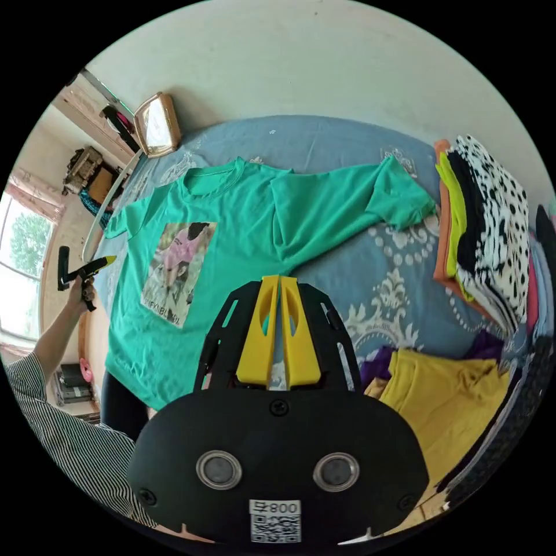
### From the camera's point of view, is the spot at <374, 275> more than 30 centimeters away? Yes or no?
Yes

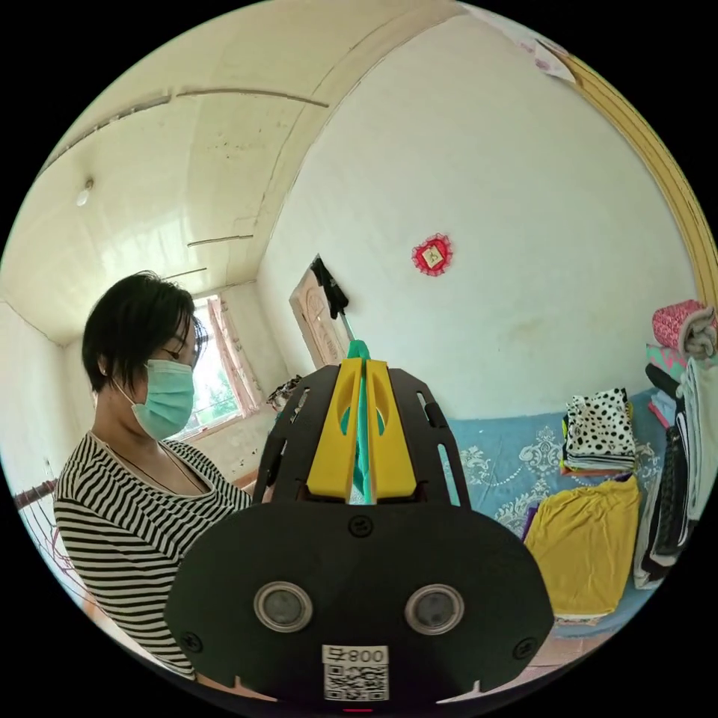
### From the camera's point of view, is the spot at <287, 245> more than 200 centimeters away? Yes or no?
Yes

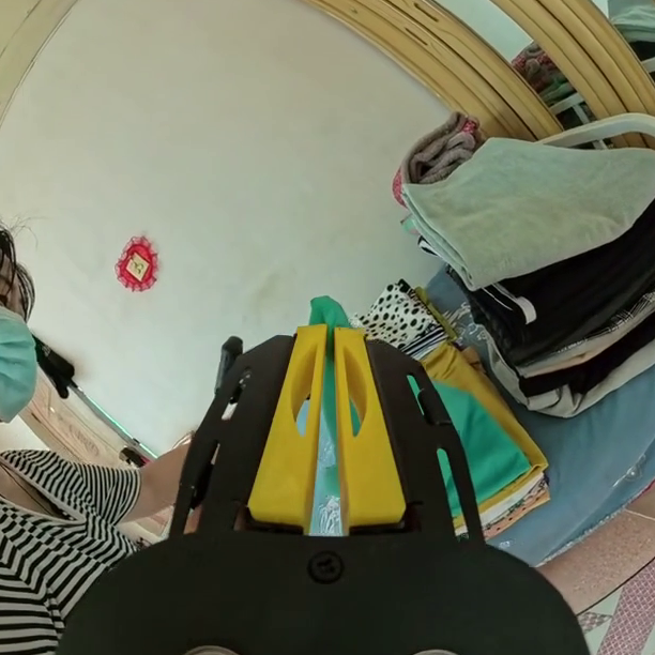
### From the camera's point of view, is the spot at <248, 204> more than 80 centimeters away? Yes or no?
Yes

